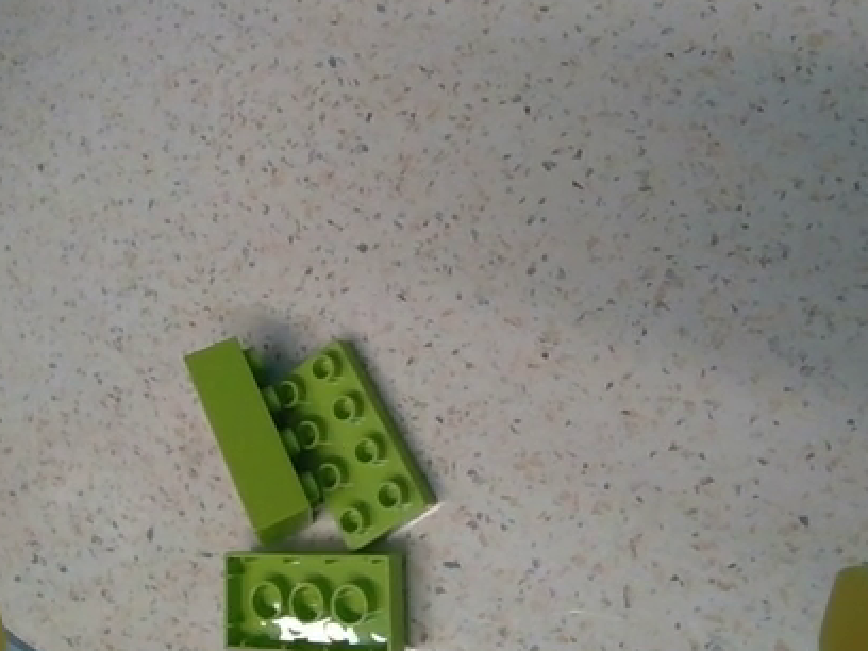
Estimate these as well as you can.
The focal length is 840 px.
> Should the operator aim the camera further right or left to frame the upended green brick at (277, 505) in the middle?
left
> If this picture were rotated 90 degrees counterclockwise, which of the upended green brick at (277, 505) or the light green lego at (305, 605) would be further left?
the upended green brick
